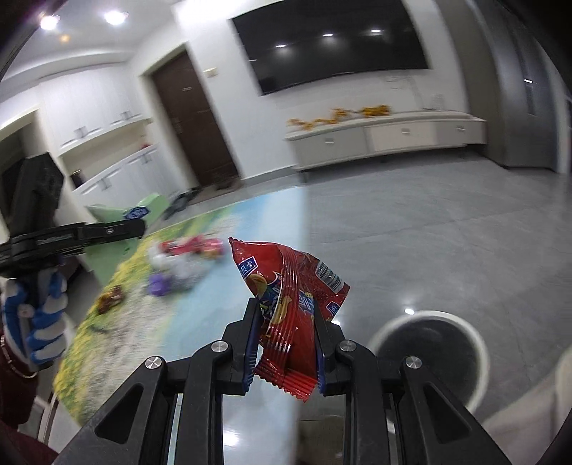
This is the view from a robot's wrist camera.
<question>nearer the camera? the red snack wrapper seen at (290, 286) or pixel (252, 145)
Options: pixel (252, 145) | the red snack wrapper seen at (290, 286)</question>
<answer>the red snack wrapper seen at (290, 286)</answer>
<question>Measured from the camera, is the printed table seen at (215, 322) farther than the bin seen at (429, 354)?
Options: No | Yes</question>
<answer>No</answer>
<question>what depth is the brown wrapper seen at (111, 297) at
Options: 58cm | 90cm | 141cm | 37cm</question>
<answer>37cm</answer>
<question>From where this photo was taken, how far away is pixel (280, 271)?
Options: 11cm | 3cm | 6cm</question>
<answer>11cm</answer>
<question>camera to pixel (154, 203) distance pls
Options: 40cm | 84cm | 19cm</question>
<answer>19cm</answer>
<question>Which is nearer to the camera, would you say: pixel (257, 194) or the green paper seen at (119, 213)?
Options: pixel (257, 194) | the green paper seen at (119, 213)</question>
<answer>the green paper seen at (119, 213)</answer>
